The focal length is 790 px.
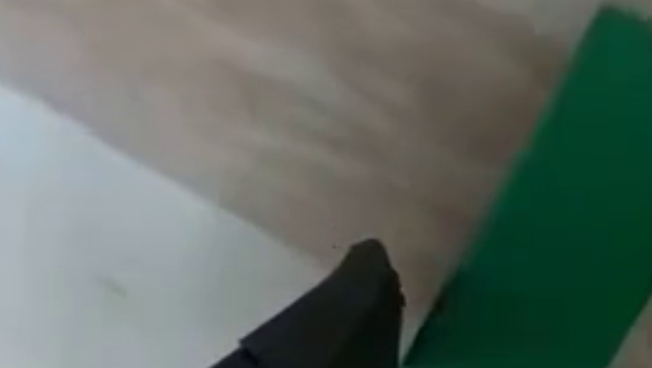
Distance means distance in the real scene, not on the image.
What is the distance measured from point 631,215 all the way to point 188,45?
70 mm

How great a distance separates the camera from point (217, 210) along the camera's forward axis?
0.407 ft

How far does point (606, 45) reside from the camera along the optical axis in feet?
0.321

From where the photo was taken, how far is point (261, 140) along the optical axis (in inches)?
4.79

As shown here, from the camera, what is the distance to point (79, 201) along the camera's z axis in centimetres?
12.9

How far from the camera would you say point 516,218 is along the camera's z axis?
102mm

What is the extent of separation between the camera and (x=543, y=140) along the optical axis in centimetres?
10.1

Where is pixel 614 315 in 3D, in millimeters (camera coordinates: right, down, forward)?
(38, 17, 99)

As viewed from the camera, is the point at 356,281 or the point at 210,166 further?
the point at 210,166

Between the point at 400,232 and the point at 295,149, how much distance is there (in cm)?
2.0

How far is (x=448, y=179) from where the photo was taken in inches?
4.56

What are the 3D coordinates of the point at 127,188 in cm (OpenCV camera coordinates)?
(-2.9, 0.1, 12.7)

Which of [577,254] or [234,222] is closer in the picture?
[577,254]

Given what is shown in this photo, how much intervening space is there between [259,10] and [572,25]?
47 mm

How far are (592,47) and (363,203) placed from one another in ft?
0.134

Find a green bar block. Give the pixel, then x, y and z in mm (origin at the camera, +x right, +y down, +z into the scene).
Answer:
(580, 281), at (33, 13, 100)

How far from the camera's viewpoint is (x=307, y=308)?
8.6 cm
